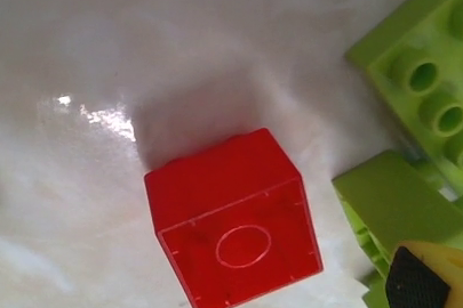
- What's the horizontal offset of the green bricks seen at column 457, row 87 from the tool tip in this view?
A) right by 2.6 inches
B) left by 2.6 inches
- A) right by 2.6 inches
- How far does the hand have to reach forward to get level with the green bricks seen at column 457, row 87?
A) 0.6 inches
B) 1.1 inches
- B) 1.1 inches
- In the hand cam, gripper up or down to aim squarely at the green bricks seen at column 457, row 87?
A) up
B) down
- A) up
